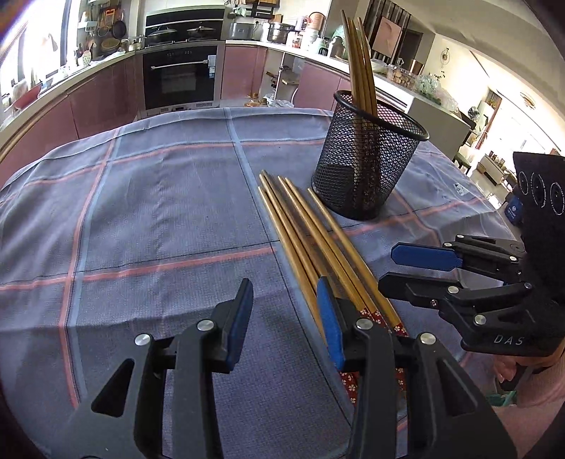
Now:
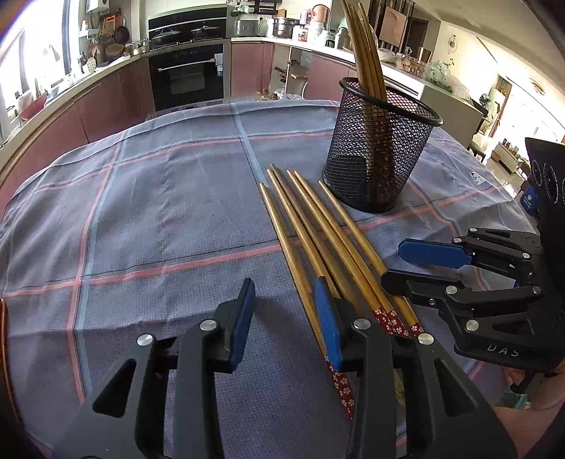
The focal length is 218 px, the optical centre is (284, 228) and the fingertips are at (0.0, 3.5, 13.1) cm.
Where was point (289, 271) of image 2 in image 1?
[280, 272]
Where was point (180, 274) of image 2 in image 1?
[174, 272]
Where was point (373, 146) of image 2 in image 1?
[361, 157]
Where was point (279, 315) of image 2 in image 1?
[270, 313]
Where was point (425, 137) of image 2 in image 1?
[412, 149]
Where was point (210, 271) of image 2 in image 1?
[204, 270]
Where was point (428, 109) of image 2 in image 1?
[416, 124]
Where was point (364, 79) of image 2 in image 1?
[357, 94]
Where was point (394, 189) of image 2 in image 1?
[380, 198]
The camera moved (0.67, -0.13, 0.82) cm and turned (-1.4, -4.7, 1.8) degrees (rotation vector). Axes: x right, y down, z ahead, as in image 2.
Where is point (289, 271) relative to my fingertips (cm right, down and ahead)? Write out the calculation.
Match in image 1: (280, 272)
Lens distortion: small
Without the rotation = (280, 272) rotated by (1.4, 4.7, -1.8) degrees = (299, 266)
Shift in x = 299 - 289 = 10 px
Pixels from centre = 299 - 284 = 15 px
Depth = (focal length * move right - pixels from centre * move ahead) / shift = (218 * 0.67 - 15 * 0.82) / 10 = (146.06 - 12.3) / 10 = 133.76 / 10 = 13.4 cm
Right of the camera = (x - centre x) * depth / focal length = (289 - 284) * 13.4 / 218 = 0.3 cm
Down from the camera = (y - centre y) * depth / focal length = (271 - 228) * 13.4 / 218 = 2.6 cm
From the fingertips = (right, down, depth) - fingertips = (0.3, 2.6, 13.4) - (0.0, 3.5, 13.1) = (0.3, -0.9, 0.3) cm
Between the fingers? maybe
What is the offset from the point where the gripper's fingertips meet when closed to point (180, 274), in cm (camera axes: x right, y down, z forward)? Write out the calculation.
Match in image 1: (174, 272)
Lens distortion: significant, but it mostly cancels in the depth
Without the rotation = (174, 272) rotated by (1.4, 4.7, -1.8) degrees = (197, 268)
Shift in x = 197 - 180 = 17 px
Pixels from centre = 197 - 284 = -87 px
Depth = (focal length * move right - pixels from centre * move ahead) / shift = (218 * 0.67 - (-87) * 0.82) / 17 = (146.06 - (-71.34)) / 17 = 217.4 / 17 = 12.8 cm
Right of the camera ≈ -6.8 cm
Down from the camera ≈ 3.0 cm
From the fingertips = (right, down, depth) - fingertips = (-6.8, 3.0, 12.8) - (0.0, 3.5, 13.1) = (-6.8, -0.5, -0.3) cm
Between the fingers? no
